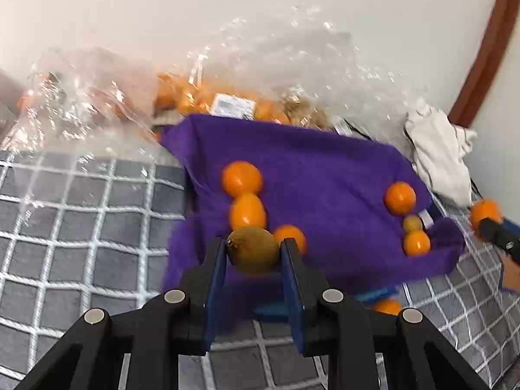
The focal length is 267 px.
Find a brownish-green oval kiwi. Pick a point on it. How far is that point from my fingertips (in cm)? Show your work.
Where the fingertips would meet: pixel (251, 247), depth ~ 13.1 cm
Brownish-green oval kiwi: pixel (253, 251), depth ~ 11.3 cm
Forward = object depth - fingertip depth = 11.3 - 13.1 = -1.8 cm
Right of the fingertips ~ 0.1 cm
Down from the fingertips ~ -0.3 cm
Straight-line distance = sqrt(forward**2 + right**2 + down**2) = sqrt((-1.8)**2 + 0.1**2 + (-0.3)**2) = 1.8 cm
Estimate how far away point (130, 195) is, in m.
0.23
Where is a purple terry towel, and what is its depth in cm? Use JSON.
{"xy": [325, 175], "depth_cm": 33.6}
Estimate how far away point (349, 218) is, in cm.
28.9
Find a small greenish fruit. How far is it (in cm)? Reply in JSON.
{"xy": [412, 223], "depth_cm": 27.9}
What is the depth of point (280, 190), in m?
0.29
